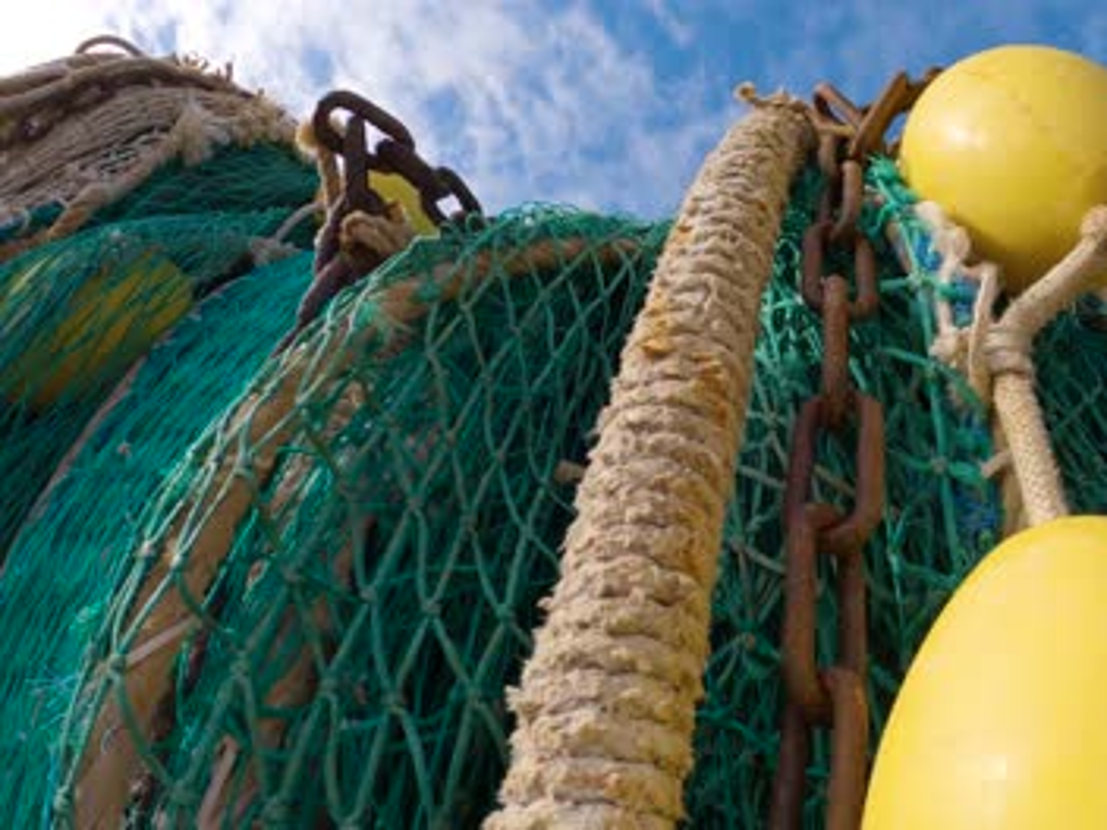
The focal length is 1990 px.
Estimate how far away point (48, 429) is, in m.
1.947
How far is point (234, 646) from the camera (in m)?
1.314
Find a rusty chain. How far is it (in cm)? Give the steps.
Location: (366, 196)
Edge pixels: (278, 350), (394, 117)
Apparent span = √((394 − 278)² + (350 − 117)²) = 260 px
Real span ≈ 23.6 cm
Depth = focal length × real span ÷ apparent span = 1990 × 23.6 ÷ 260 = 180.6 cm
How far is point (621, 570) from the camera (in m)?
1.163
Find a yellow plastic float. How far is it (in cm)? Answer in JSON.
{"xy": [1036, 155], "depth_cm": 150.9}
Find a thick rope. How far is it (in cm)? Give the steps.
Location: (1017, 350)
Edge pixels: (1026, 523), (1095, 209)
Apparent span = √((1095 − 1026)² + (523 − 209)²) = 321 px
Real span ≈ 23.0 cm
Depth = focal length × real span ÷ apparent span = 1990 × 23.0 ÷ 321 = 142.6 cm
